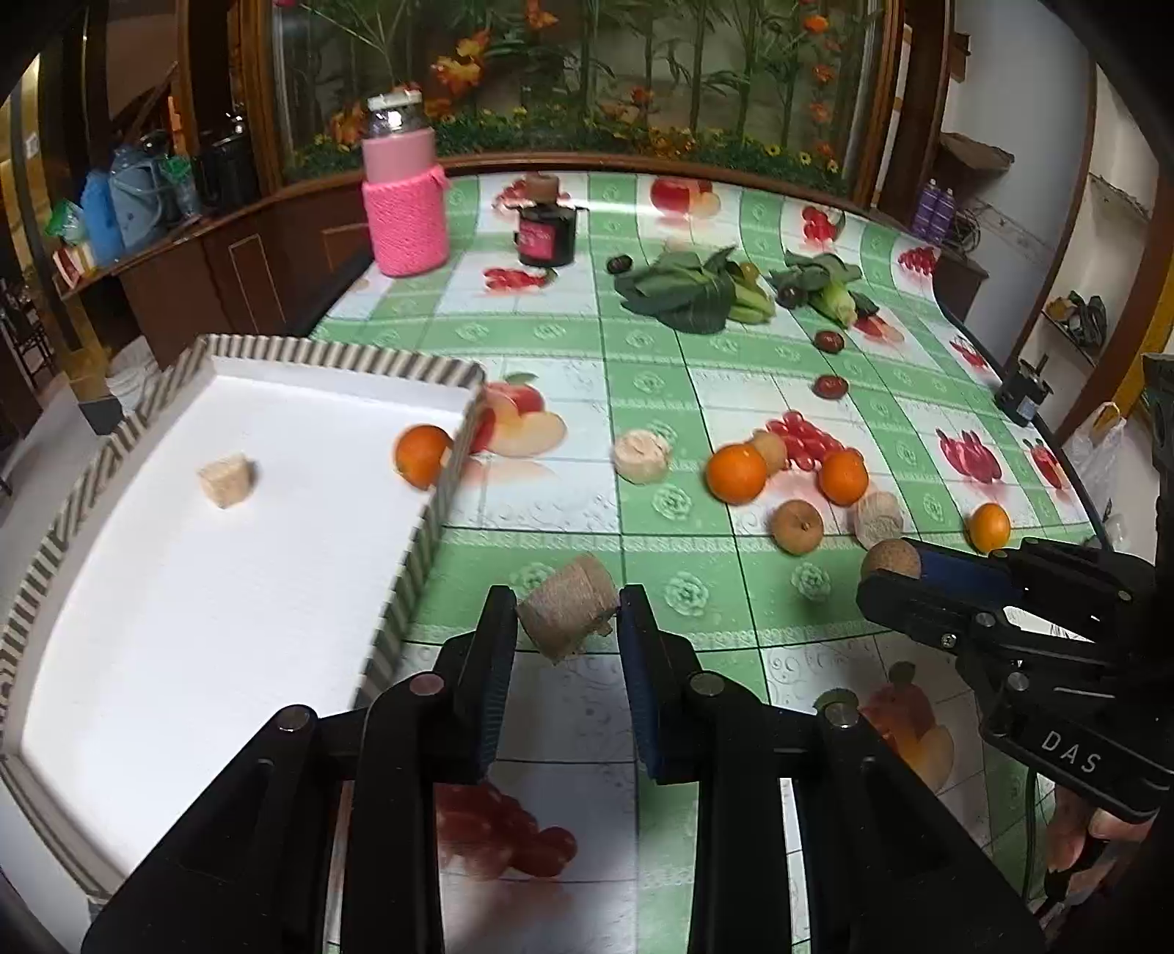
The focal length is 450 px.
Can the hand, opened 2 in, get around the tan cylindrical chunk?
Yes.
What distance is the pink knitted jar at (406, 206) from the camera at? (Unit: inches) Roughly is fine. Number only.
13
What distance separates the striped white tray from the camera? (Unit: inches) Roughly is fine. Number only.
7
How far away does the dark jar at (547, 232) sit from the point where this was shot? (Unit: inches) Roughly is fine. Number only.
15
